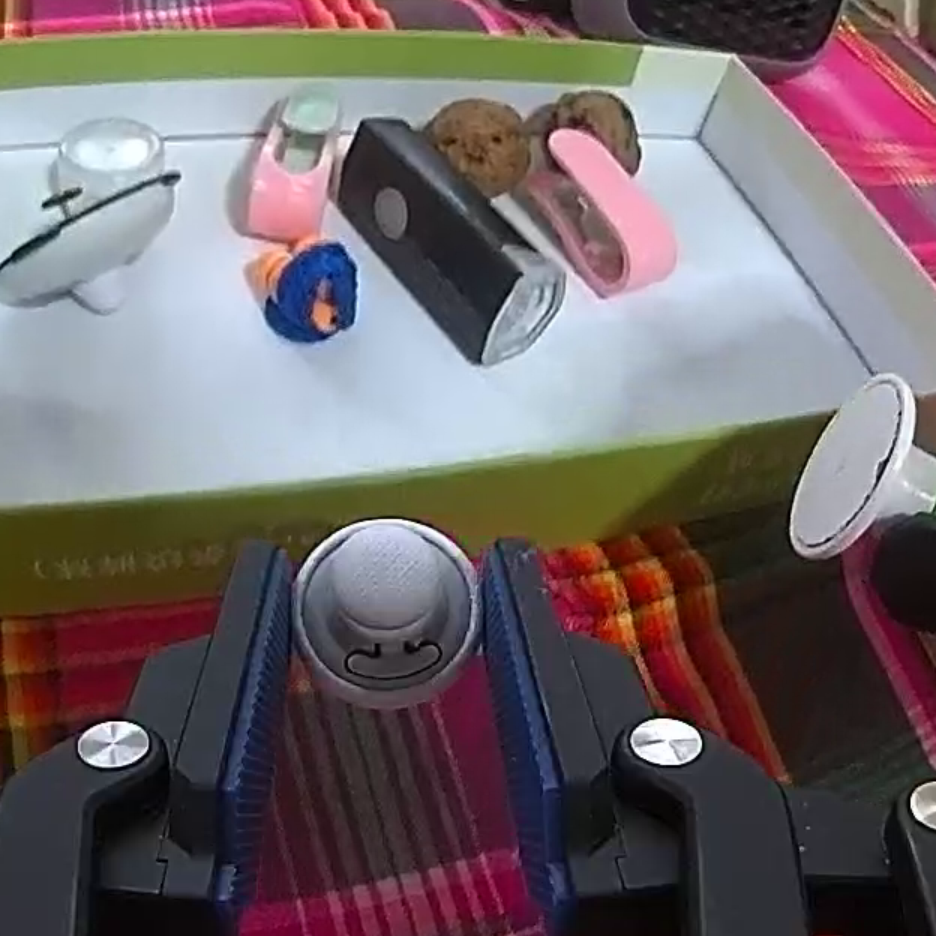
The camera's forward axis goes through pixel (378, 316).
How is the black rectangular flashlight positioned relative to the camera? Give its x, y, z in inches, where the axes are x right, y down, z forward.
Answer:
(0.6, -0.7, 8.2)
